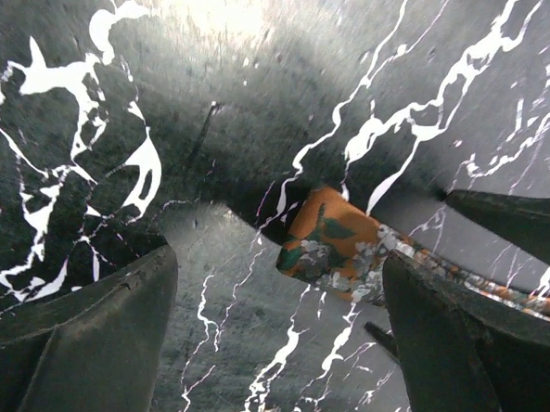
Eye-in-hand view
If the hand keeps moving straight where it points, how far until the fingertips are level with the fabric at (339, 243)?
0.010 m.
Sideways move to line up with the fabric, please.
Right by 0.024 m.
